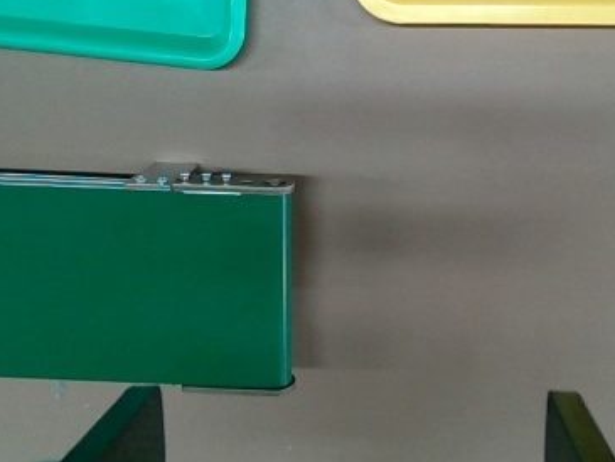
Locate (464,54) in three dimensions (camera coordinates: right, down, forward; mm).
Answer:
(116, -131, 466)

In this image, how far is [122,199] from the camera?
46.8 cm

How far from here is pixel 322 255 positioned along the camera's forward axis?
53.5 cm

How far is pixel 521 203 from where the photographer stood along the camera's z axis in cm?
49.6

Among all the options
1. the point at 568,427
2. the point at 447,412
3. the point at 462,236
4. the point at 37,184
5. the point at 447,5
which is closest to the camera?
the point at 568,427

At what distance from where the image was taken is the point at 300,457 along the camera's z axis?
0.602 m

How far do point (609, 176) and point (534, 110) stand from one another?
80 mm

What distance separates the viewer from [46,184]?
47.6cm

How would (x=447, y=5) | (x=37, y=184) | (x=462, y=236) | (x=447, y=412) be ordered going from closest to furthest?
(x=447, y=5) → (x=37, y=184) → (x=462, y=236) → (x=447, y=412)

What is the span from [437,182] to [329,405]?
0.716ft

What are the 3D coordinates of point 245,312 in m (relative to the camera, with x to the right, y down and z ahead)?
(-0.043, 0.058, 0.487)

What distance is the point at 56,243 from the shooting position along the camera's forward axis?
1.595 ft

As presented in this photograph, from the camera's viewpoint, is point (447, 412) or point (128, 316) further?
point (447, 412)

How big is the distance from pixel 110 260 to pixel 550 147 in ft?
1.091

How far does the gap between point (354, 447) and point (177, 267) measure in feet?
0.782

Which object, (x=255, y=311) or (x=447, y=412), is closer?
(x=255, y=311)

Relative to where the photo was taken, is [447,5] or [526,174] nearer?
[447,5]

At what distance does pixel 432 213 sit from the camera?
1.673 ft

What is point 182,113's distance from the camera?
1.688 ft

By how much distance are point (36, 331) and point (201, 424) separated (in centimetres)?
16.9

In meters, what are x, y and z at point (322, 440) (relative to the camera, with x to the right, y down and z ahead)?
(0.015, 0.183, 0.593)

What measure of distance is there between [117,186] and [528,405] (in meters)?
0.376

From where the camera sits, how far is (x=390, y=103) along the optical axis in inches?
19.16
